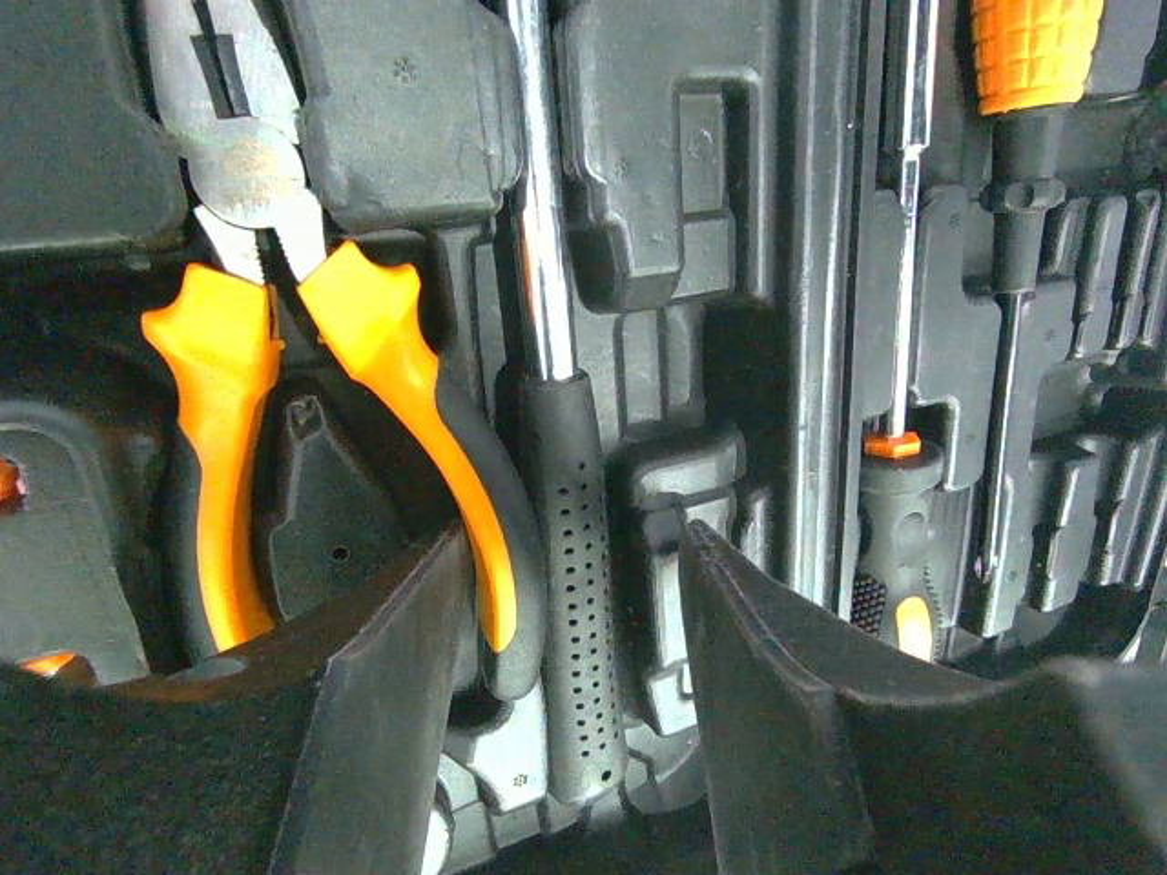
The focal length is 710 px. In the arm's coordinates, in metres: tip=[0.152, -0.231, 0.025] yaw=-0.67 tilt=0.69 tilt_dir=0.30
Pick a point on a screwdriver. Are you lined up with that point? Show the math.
Screwdriver: at (560, 454)
Where the gripper would land if lowered straight down: (570, 535)
Error right in the picture ≈ -0.004 m
Error up in the picture ≈ 0.020 m
Picture right, in the arm's axes = (cos(yaw), sin(yaw)) = (cos(-0.67), sin(-0.67)) = (0.784, -0.621)
Picture up, in the arm's axes = (-sin(yaw), cos(yaw)) = (0.621, 0.784)
Move = error right · picture right + error up · picture up = -0.004 · (0.784, -0.621) + 0.020 · (0.621, 0.784) = (0.009, 0.018) m
New position = tip + move = (0.152, -0.231) + (0.009, 0.018) = (0.161, -0.213) m
Length of the move = √(0.009² + 0.018²) = 0.02012 m
Lined up (within 0.02 m)? 0.02012 ≥ 0.02, so no
